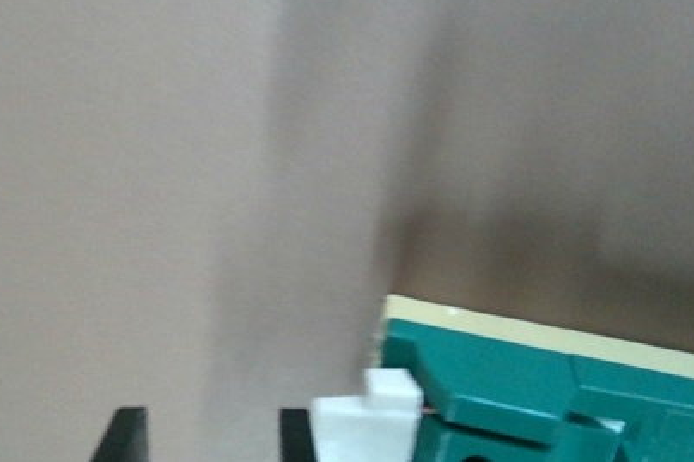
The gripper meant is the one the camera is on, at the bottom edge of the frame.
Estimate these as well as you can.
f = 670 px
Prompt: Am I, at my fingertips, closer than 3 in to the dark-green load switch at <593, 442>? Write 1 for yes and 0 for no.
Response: 0

